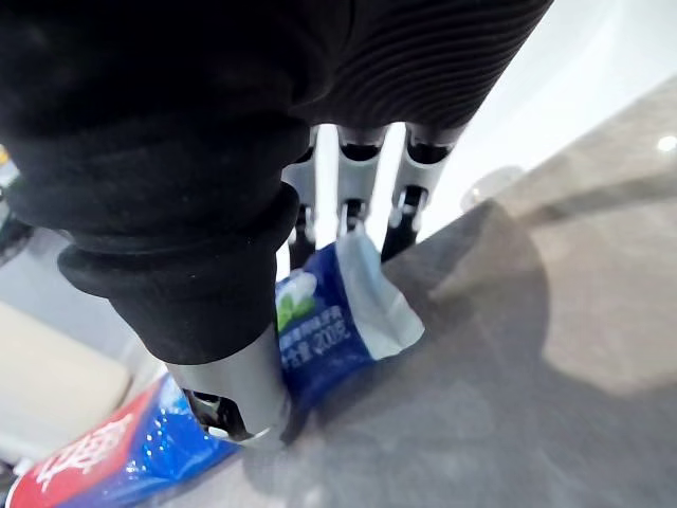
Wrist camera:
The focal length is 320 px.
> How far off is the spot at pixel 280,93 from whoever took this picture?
roughly 5.1 centimetres
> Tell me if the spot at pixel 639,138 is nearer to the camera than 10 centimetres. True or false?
true
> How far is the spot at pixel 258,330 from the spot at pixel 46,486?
roughly 14.6 centimetres
